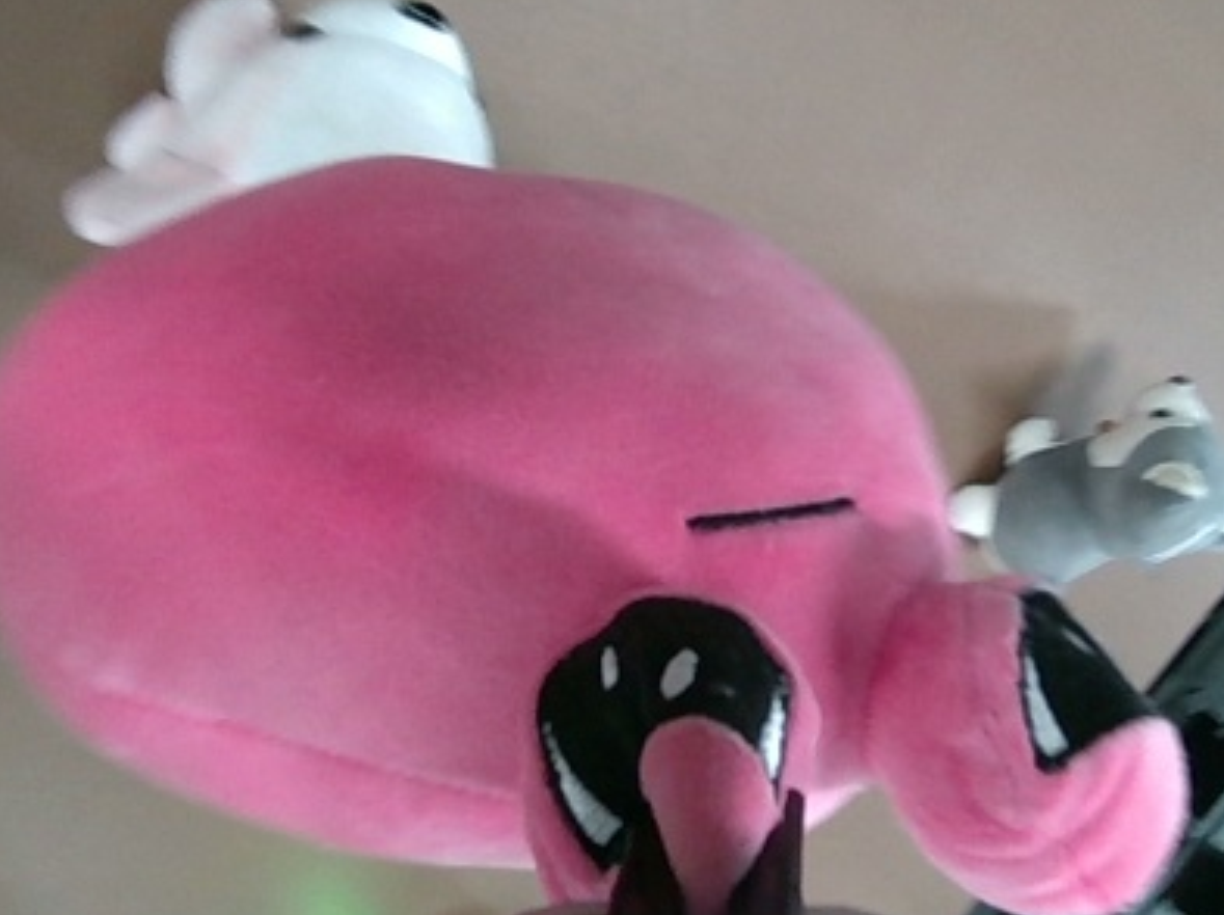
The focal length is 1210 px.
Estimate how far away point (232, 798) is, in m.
0.185
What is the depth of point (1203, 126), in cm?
87.3
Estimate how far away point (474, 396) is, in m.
0.190
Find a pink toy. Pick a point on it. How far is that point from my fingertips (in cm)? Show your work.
Where the fingertips would meet: at (718, 902), depth ~ 16.4 cm
Pink toy: at (443, 511), depth ~ 18.5 cm
Ahead = object depth - fingertip depth = 18.5 - 16.4 = 2.1 cm
Right of the fingertips ~ -4.3 cm
Down from the fingertips ~ -5.2 cm
Total distance = sqrt(ahead**2 + right**2 + down**2) = sqrt(2.1**2 + (-4.3)**2 + (-5.2)**2) = 7.1 cm
